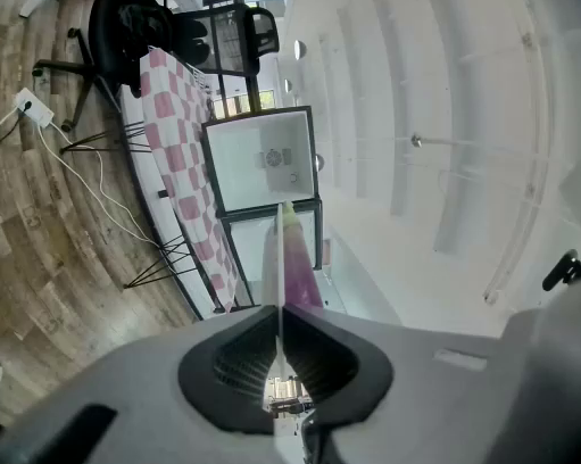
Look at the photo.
From where the camera stands, is the surface at (413, 183) or the surface at (214, 299) closer?
Answer:
The surface at (214, 299)
Is the surface at (374, 137) more in the foreground than the surface at (190, 165)?
Answer:
No
Compute the norm of the vector from the surface at (214, 299) to the surface at (413, 183). Roughly is fine. Don't use digits.
Answer:
Three hundred eighty-nine centimetres
Of the two, the surface at (315, 204) and the surface at (155, 171), which is closest to the camera?
Answer:
The surface at (315, 204)
Say the depth of the surface at (155, 251). Roughly is fine. Don't use digits.
Answer:
One hundred nineteen centimetres
How distant is the surface at (155, 171) from the surface at (155, 251)? Roughly is fine. Don't use digits.
Answer:
Sixty-nine centimetres
